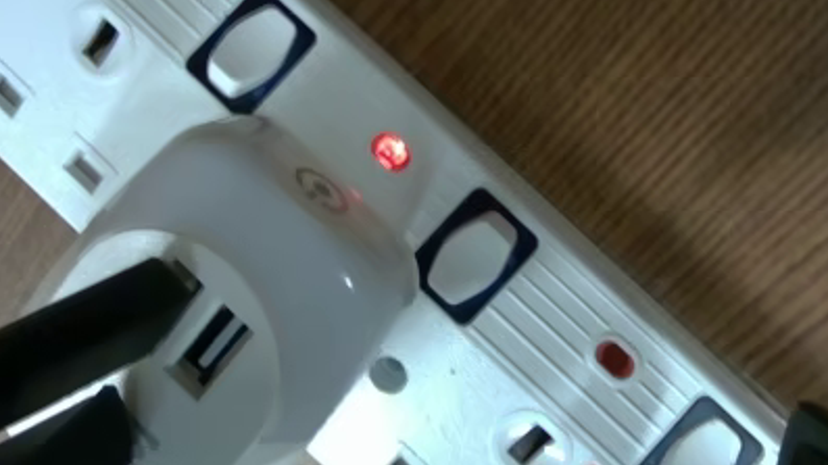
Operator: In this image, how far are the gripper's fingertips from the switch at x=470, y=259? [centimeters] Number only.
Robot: 3.3
